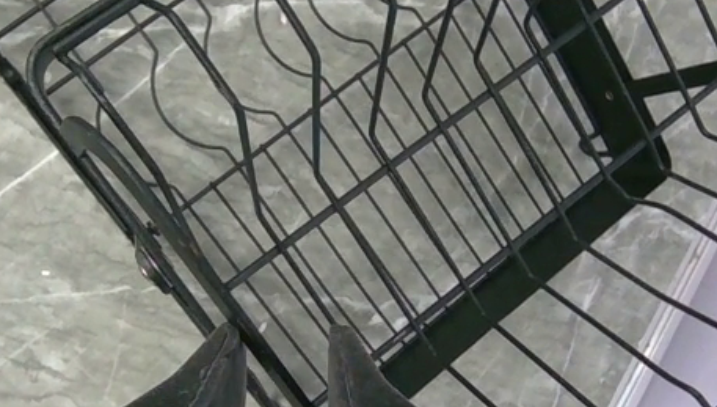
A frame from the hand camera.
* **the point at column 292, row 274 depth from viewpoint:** 41.4cm
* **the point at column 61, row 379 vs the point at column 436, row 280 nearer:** The point at column 61, row 379
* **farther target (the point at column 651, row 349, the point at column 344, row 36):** The point at column 651, row 349
